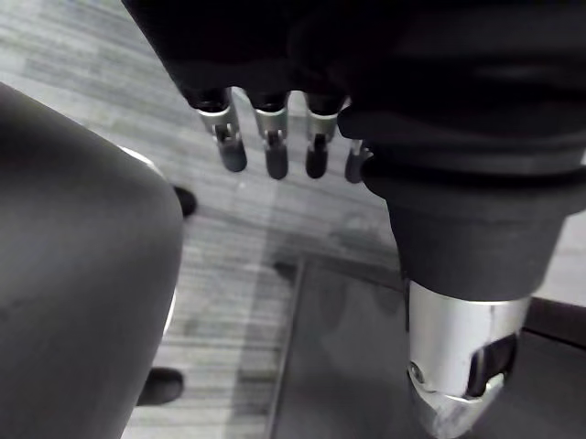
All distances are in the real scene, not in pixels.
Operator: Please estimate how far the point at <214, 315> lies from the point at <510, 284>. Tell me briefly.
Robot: 59.2 centimeters or so.
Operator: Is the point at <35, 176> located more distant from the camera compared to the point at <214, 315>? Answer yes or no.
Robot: No
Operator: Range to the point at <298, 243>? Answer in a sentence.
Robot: Its depth is about 65.3 centimeters.
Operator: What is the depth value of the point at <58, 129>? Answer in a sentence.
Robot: I'd estimate 10.0 centimeters.
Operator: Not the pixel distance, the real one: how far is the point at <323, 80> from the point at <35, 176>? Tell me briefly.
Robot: Around 9.1 centimeters.
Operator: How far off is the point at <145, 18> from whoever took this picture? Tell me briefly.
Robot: 6.4 centimeters from the camera.
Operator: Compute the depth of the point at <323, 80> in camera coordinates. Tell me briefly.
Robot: 7.6 centimeters, roughly.
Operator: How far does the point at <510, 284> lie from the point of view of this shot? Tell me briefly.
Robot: 6.5 centimeters.
